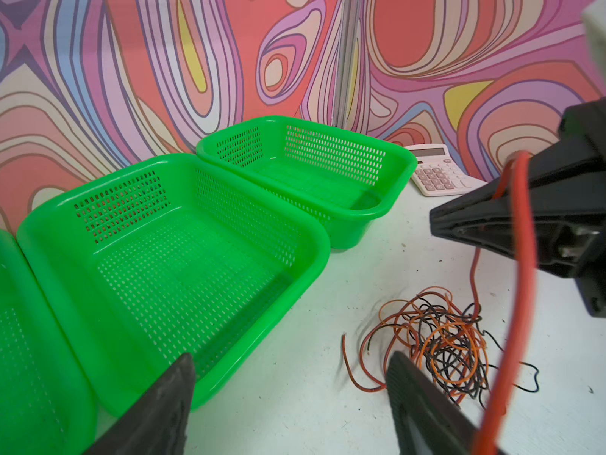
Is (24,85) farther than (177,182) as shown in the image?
No

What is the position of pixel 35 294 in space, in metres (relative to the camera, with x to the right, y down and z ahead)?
(-0.267, 0.062, 0.241)

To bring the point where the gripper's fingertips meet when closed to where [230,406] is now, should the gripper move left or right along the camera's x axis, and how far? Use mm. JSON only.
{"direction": "left", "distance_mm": 73}

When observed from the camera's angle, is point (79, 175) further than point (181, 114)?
No

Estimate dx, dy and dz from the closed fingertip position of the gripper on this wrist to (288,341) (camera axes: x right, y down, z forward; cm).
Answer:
(-1.3, 8.4, 22.7)

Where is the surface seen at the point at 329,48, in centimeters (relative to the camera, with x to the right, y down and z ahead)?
(7.2, -46.6, 70.3)

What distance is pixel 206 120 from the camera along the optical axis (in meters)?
0.525

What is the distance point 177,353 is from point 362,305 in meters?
0.245

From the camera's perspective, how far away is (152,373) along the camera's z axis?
27.5 cm

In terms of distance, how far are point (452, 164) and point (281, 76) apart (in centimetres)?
45.5

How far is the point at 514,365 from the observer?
0.233 feet

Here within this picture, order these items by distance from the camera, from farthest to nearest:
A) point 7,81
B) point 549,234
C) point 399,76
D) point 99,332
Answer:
point 399,76, point 7,81, point 99,332, point 549,234

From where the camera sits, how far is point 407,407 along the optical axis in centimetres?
7.9

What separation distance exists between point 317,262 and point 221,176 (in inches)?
9.02

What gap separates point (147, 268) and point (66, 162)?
20.1cm

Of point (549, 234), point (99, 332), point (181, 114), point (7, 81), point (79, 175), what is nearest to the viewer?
point (549, 234)

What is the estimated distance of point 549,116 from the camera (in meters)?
0.536

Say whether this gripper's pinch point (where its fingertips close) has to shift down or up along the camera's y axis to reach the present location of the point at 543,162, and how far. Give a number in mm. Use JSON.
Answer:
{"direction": "up", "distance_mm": 82}

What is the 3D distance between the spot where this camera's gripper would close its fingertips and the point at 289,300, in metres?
0.159

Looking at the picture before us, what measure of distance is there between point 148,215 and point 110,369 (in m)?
0.313

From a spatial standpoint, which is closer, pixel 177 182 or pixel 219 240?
pixel 219 240

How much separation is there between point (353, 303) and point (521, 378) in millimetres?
198

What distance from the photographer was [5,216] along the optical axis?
349 millimetres

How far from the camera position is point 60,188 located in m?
0.383

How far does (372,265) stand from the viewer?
0.414m

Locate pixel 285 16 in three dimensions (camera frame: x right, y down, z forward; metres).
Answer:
(-0.041, -0.444, 0.561)

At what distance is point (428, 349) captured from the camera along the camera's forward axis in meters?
0.314
